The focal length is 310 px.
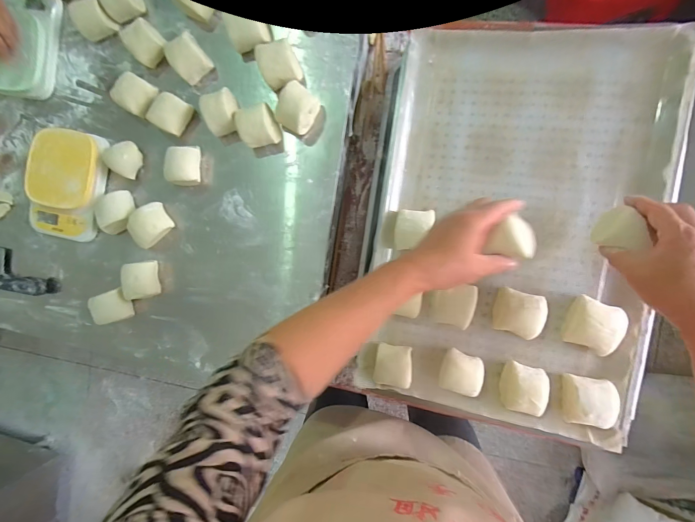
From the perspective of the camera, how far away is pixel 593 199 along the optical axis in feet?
1.48

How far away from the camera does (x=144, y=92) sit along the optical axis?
1.747ft

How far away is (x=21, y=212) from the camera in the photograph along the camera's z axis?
62.1 cm

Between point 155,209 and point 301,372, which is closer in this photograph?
point 301,372

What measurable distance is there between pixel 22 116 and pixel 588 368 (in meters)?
1.09

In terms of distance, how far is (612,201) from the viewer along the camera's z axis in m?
0.44

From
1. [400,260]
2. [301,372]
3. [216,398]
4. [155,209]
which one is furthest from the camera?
[155,209]

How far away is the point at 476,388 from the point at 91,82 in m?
0.86

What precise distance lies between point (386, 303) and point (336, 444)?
373 mm

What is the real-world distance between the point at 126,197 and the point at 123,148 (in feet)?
0.28

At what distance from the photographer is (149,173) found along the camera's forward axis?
0.56 m

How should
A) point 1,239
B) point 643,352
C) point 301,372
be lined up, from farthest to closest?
point 1,239
point 643,352
point 301,372

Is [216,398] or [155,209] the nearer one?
[216,398]

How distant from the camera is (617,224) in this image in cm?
37.6

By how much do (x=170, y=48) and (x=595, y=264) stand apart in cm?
74.1

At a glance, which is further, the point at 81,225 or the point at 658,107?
the point at 81,225

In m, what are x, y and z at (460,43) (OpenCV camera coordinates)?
(0.178, -0.342, 0.484)

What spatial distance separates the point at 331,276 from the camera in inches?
24.29

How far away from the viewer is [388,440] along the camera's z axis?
56.8cm

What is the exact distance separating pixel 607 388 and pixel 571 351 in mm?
58

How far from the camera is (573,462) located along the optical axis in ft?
3.66

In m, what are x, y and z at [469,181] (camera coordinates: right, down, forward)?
(0.193, -0.125, 0.487)

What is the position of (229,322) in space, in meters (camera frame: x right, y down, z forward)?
(-0.204, 0.107, 0.533)
